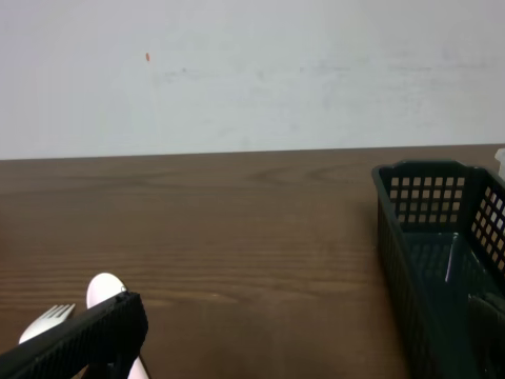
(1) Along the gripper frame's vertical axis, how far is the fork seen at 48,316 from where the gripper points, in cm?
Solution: down 16.0
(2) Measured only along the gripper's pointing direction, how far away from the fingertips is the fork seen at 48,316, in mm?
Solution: 148
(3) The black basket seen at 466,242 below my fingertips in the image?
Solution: no
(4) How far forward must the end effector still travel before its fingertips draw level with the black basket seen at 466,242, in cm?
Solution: 24.9
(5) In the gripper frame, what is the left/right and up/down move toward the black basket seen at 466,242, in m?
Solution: right 0.186 / down 0.150
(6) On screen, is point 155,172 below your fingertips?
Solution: no
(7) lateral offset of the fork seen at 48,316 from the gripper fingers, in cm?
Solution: left 22.4
